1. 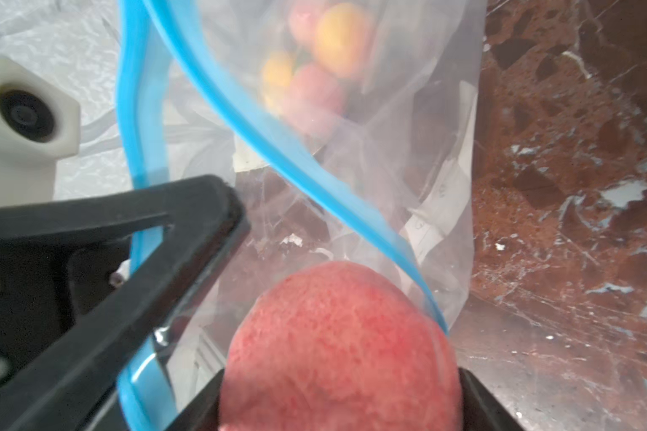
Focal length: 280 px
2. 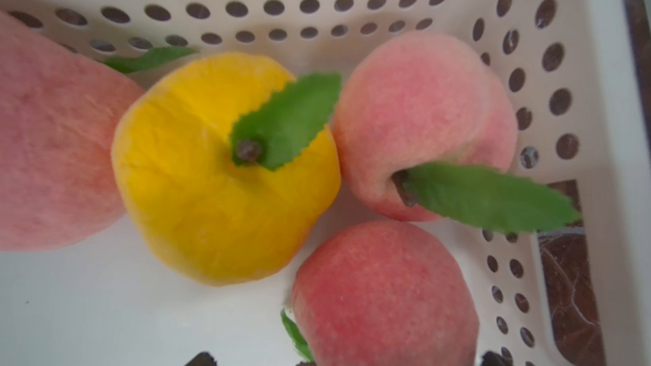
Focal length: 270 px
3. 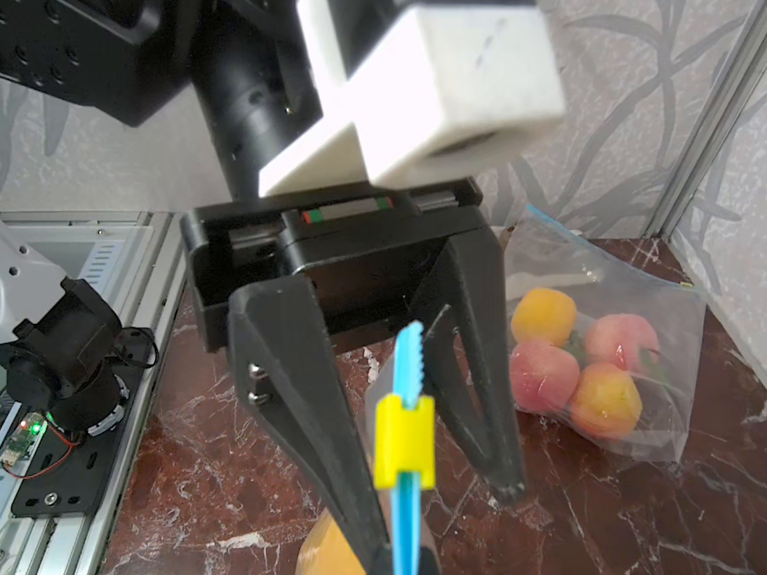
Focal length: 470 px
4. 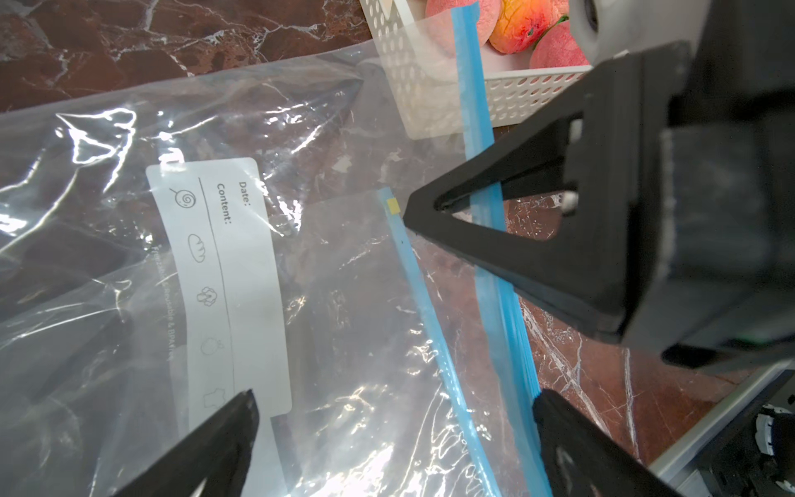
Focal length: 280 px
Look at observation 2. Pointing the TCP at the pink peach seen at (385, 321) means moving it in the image up.
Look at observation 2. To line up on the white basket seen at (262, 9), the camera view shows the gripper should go up.
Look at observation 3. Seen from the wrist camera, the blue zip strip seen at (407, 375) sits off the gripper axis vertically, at 0.033 m up.
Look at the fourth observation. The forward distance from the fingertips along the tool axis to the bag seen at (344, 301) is 0.120 m.
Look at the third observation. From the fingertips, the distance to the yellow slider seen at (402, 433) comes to 0.028 m.
